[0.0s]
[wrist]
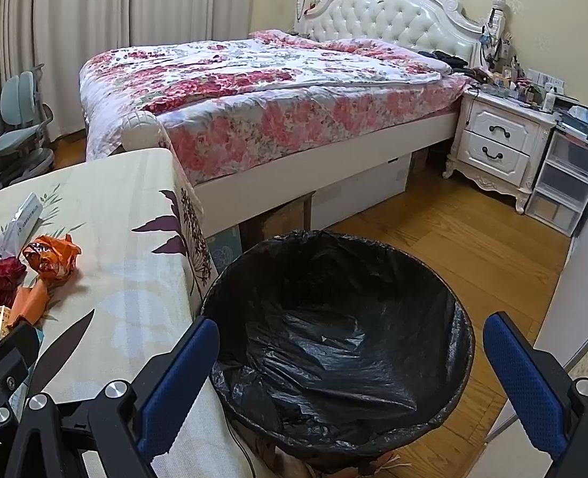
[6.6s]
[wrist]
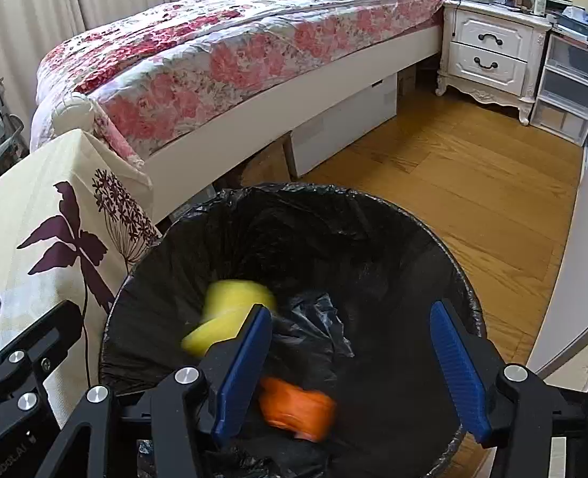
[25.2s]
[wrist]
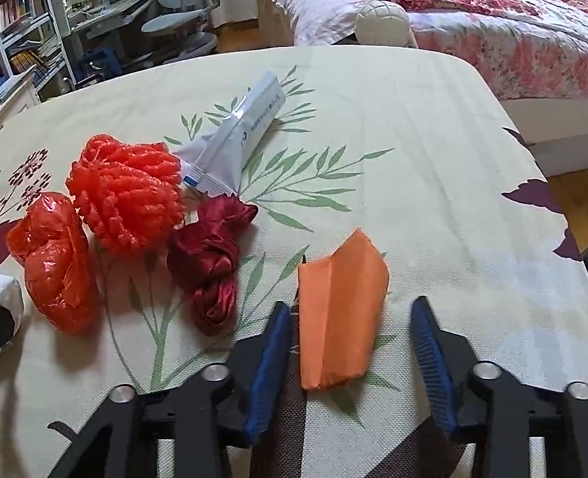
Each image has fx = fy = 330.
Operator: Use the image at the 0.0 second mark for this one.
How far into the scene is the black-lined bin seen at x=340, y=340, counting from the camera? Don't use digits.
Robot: Thirty-nine centimetres
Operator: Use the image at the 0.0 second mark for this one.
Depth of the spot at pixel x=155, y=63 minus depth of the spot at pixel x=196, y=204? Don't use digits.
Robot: Sixty-eight centimetres
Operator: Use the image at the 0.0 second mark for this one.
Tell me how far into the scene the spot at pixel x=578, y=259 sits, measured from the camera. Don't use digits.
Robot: Eighty-seven centimetres
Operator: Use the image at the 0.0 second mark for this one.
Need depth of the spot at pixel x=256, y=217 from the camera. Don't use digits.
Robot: One hundred seven centimetres
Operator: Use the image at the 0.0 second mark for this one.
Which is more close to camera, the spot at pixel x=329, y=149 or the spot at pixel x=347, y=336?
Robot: The spot at pixel x=347, y=336
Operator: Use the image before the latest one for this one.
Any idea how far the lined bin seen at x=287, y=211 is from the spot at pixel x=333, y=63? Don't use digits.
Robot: Eighty-five centimetres
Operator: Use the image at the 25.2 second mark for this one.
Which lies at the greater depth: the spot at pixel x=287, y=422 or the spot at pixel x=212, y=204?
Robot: The spot at pixel x=212, y=204
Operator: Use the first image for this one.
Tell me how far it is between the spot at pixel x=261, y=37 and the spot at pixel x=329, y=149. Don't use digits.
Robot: One hundred seventy-seven centimetres
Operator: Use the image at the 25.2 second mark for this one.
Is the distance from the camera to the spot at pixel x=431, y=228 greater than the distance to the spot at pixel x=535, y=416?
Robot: Yep
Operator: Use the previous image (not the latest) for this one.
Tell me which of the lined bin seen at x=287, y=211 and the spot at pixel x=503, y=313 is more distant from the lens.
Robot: The spot at pixel x=503, y=313
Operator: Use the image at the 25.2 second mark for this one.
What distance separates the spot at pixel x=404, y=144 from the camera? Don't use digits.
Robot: Nineteen centimetres
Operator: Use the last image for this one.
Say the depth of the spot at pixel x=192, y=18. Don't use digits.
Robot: One hundred seventy-seven centimetres
